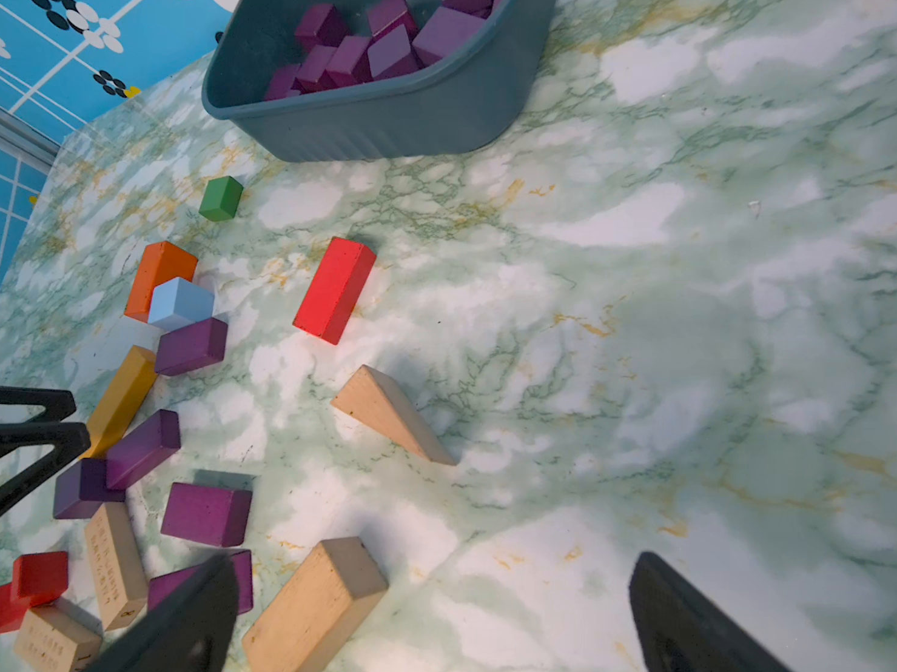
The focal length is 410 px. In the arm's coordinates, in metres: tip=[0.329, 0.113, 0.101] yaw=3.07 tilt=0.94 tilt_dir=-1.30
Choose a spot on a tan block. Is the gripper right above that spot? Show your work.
Tan block: pixel (300, 631)
Going straight down, the gripper lands at: (514, 556)
Gap right in the picture ≈ -0.086 m
Gap up in the picture ≈ -0.028 m
Picture right, in the arm's axes = (cos(yaw), sin(yaw)) = (cos(3.07), sin(3.07)) = (-0.997, 0.072)
Picture up, in the arm's axes = (-sin(yaw), cos(yaw)) = (-0.072, -0.997)
Move = gap right × picture right + gap up × picture up = -0.086 × (-0.997, 0.072) + (-0.028) × (-0.072, -0.997) = (0.088, 0.022) m
New position = tip + move = (0.329, 0.113) + (0.088, 0.022) = (0.417, 0.135) m
Length of the move = √(0.088² + 0.022²) = 0.091 m
Lined up (within 0.02 m)? 0.091 ≥ 0.02, so no
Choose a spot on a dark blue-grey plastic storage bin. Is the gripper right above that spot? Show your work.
Dark blue-grey plastic storage bin: pixel (446, 108)
Going straight down, the gripper lands at: (514, 556)
Gap right in the picture ≈ -0.008 m
Gap up in the picture ≈ 0.197 m
Picture right, in the arm's axes = (cos(yaw), sin(yaw)) = (cos(3.07), sin(3.07)) = (-0.997, 0.072)
Picture up, in the arm's axes = (-sin(yaw), cos(yaw)) = (-0.072, -0.997)
Move = gap right × picture right + gap up × picture up = -0.008 × (-0.997, 0.072) + 0.197 × (-0.072, -0.997) = (-0.006, -0.197) m
New position = tip + move = (0.329, 0.113) + (-0.006, -0.197) = (0.323, -0.084) m
Length of the move = √((-0.006)² + (-0.197)²) = 0.197 m
Lined up (within 0.02 m)? 0.197 ≥ 0.02, so no
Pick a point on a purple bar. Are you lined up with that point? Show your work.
Purple bar: pixel (151, 442)
Going straight down, the gripper lands at: (514, 556)
Gap right in the picture ≈ -0.246 m
Gap up in the picture ≈ 0.060 m
Picture right, in the arm's axes = (cos(yaw), sin(yaw)) = (cos(3.07), sin(3.07)) = (-0.997, 0.072)
Picture up, in the arm's axes = (-sin(yaw), cos(yaw)) = (-0.072, -0.997)
Move = gap right × picture right + gap up × picture up = -0.246 × (-0.997, 0.072) + 0.060 × (-0.072, -0.997) = (0.241, -0.078) m
New position = tip + move = (0.329, 0.113) + (0.241, -0.078) = (0.570, 0.035) m
Length of the move = √(0.241² + (-0.078)²) = 0.253 m
Lined up (within 0.02 m)? 0.253 ≥ 0.02, so no
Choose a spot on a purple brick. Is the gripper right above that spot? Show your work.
Purple brick: pixel (207, 512)
Going straight down, the gripper lands at: (514, 556)
Gap right in the picture ≈ -0.174 m
Gap up in the picture ≈ 0.017 m
Picture right, in the arm's axes = (cos(yaw), sin(yaw)) = (cos(3.07), sin(3.07)) = (-0.997, 0.072)
Picture up, in the arm's axes = (-sin(yaw), cos(yaw)) = (-0.072, -0.997)
Move = gap right × picture right + gap up × picture up = -0.174 × (-0.997, 0.072) + 0.017 × (-0.072, -0.997) = (0.172, -0.029) m
New position = tip + move = (0.329, 0.113) + (0.172, -0.029) = (0.501, 0.084) m
Length of the move = √(0.172² + (-0.029)²) = 0.174 m
Lined up (within 0.02 m)? 0.174 ≥ 0.02, so no
